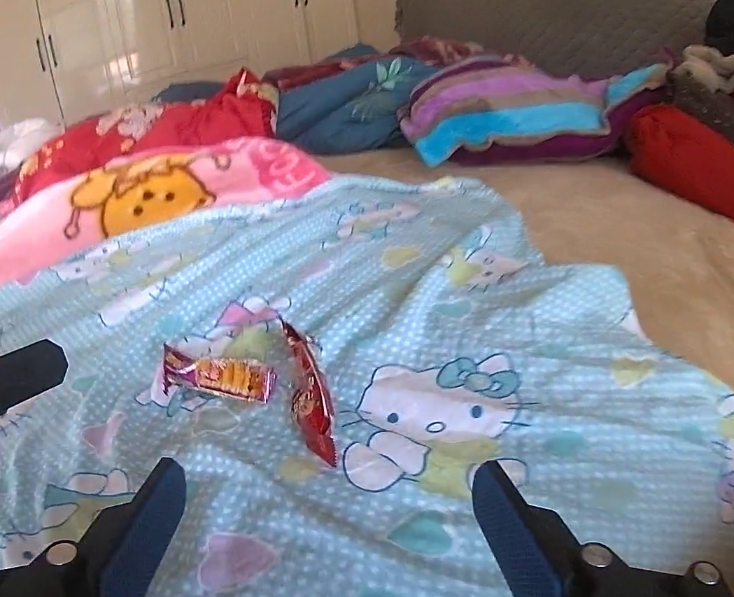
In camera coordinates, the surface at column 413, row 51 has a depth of 118.5 cm.
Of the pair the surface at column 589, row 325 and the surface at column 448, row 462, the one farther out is the surface at column 589, row 325.
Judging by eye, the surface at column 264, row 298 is 33.2 cm from the camera.
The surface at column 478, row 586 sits 14.1 cm from the camera.
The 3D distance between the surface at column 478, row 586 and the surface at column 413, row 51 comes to 137.8 cm.
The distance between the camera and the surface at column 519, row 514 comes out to 8.3 cm.
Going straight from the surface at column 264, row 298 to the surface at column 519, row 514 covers 27.8 cm.
